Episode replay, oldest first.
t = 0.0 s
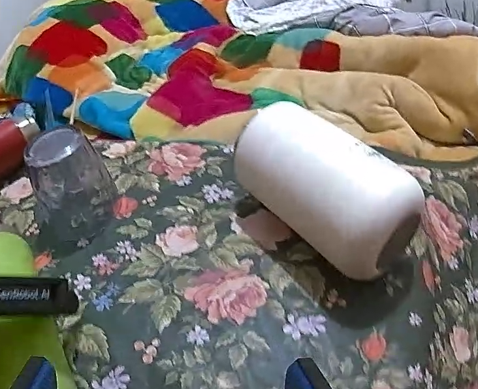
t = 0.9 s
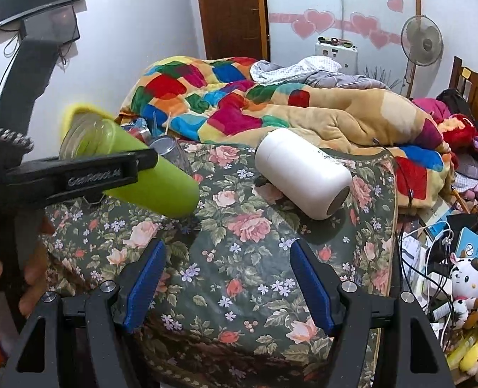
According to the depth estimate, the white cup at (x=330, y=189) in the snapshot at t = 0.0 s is 25.1cm from the camera.
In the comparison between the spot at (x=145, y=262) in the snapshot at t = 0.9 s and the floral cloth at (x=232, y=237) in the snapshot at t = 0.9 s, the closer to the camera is the spot at (x=145, y=262) in the snapshot at t = 0.9 s.
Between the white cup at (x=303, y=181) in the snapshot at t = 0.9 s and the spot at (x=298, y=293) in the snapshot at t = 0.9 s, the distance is 13.5cm.
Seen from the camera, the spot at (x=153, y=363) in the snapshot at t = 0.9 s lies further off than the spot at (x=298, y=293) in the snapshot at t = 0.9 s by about 5.9cm.
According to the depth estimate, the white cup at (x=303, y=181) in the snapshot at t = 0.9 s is 26.1cm from the camera.
